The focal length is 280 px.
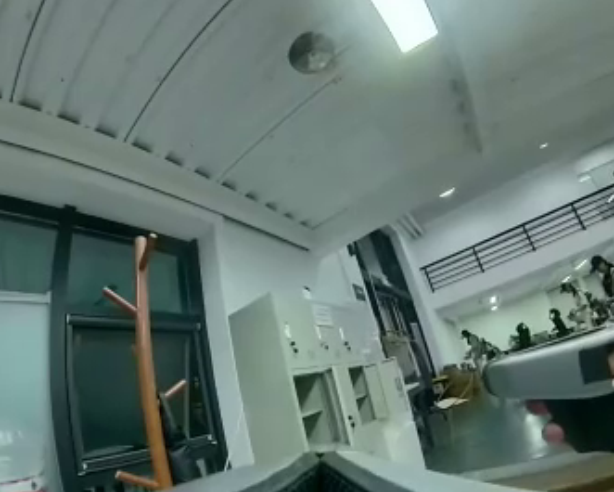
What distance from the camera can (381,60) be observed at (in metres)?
1.621

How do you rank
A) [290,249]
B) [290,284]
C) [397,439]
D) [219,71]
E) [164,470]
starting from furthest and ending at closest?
1. [290,249]
2. [290,284]
3. [397,439]
4. [219,71]
5. [164,470]

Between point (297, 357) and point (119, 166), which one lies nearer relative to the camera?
point (297, 357)

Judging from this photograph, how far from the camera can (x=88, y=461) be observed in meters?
0.904

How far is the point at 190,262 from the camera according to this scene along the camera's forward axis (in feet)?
7.103

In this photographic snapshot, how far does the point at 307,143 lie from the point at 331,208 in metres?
0.921

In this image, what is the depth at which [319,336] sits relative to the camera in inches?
66.22

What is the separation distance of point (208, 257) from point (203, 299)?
32.3 cm

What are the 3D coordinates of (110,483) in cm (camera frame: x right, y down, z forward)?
(-101.0, 110.5, 89.5)

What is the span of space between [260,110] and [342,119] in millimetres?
570

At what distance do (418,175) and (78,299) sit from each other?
283.8 cm

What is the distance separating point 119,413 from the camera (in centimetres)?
129.1

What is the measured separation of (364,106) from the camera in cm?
192.6

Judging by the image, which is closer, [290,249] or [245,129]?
[245,129]

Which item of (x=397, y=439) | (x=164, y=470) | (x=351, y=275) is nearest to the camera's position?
(x=164, y=470)

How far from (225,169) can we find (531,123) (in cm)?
254.0

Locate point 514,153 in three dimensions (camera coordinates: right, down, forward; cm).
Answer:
(177.8, -89.8, 216.0)

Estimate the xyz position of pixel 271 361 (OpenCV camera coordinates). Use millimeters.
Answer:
(-195, 613, 1413)

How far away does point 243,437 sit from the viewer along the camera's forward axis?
54.35 inches

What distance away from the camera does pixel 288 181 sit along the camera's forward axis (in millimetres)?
2439

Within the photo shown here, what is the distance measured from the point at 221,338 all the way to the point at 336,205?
69.54 inches

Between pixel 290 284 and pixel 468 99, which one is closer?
pixel 468 99

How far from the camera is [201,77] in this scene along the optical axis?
4.906 feet
